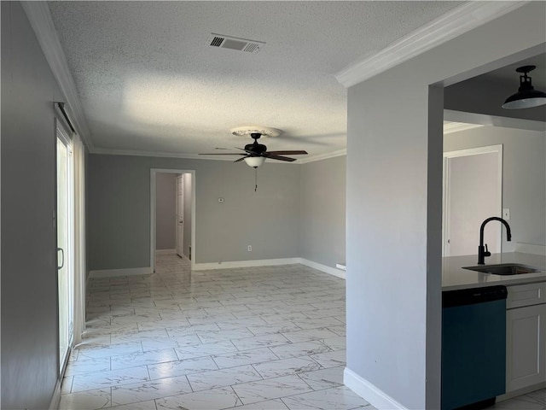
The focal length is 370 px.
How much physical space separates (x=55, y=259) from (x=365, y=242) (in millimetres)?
2223

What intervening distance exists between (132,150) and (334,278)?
4.70 m

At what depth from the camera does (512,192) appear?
405cm

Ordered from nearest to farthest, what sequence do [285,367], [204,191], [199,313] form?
[285,367]
[199,313]
[204,191]

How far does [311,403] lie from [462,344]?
3.77 ft

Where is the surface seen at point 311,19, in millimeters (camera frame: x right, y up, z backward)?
(217, 1036, -2041)

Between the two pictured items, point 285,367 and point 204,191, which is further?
point 204,191

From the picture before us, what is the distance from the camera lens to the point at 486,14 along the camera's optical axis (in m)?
1.83

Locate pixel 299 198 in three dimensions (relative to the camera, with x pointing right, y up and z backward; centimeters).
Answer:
(65, 15, -883)

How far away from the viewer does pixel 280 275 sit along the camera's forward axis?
746 centimetres

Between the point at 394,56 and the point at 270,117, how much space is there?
83.2 inches

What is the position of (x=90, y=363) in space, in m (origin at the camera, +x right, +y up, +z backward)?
(-1.67, -1.45, -3.35)

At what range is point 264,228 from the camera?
8516mm

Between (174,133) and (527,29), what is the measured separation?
15.1 feet

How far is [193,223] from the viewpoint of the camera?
7.89 meters

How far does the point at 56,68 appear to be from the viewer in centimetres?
250

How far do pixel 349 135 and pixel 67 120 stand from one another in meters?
2.42

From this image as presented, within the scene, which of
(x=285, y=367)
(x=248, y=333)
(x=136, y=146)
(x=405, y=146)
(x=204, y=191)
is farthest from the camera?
(x=204, y=191)

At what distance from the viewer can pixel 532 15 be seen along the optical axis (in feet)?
5.43

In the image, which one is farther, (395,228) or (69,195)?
(69,195)

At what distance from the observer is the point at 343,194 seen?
23.1ft

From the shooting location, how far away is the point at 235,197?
27.0 feet
